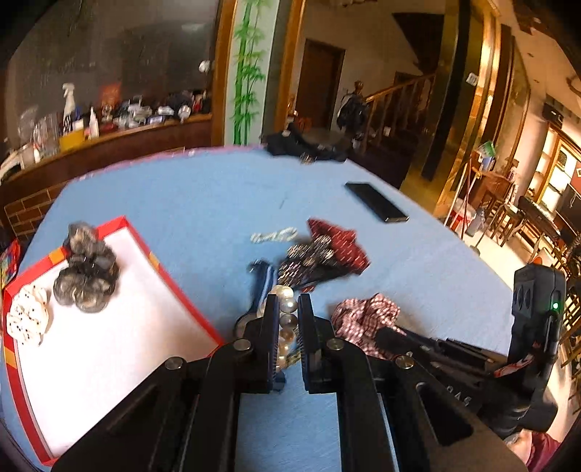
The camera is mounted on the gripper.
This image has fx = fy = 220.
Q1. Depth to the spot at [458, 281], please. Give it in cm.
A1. Roughly 30.4 cm.

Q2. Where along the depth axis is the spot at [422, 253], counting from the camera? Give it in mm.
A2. 350 mm, roughly.

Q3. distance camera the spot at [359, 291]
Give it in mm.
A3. 271 mm from the camera.

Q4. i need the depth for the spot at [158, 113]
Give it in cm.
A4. About 57.1 cm.

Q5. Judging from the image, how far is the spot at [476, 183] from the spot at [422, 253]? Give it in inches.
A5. Just about 86.2 in.

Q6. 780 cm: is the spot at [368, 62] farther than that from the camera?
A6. no

